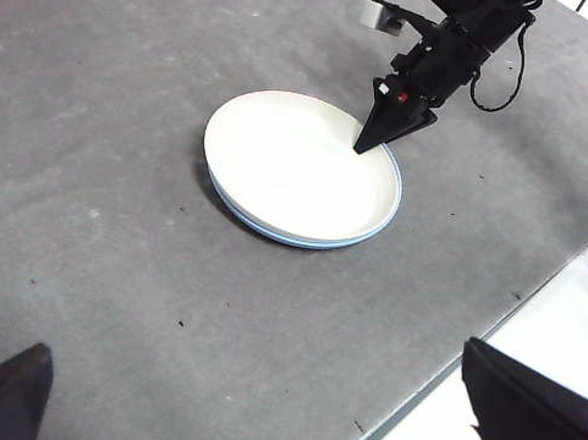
### What is the distance between the camera and the white plate?
A: 57.1 centimetres
B: 117.8 centimetres
A

### Edge to edge, how wide is the white plate?
A: 19.9 centimetres
B: 41.9 centimetres
C: 88.1 centimetres
A

